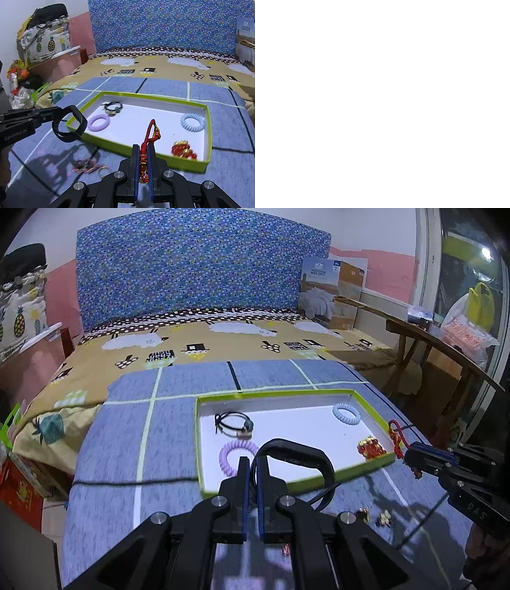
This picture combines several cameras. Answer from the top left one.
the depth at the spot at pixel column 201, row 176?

Estimated at 15.2 centimetres.

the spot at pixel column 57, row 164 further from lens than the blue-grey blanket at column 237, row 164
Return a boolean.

True

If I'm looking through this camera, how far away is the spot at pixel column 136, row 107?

The camera is 33.1 centimetres from the spot at pixel column 136, row 107.

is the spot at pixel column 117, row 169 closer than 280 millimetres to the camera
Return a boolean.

True

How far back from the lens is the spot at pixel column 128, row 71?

Looks like 79.5 centimetres.

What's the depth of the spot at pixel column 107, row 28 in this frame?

It's about 136.5 centimetres away.

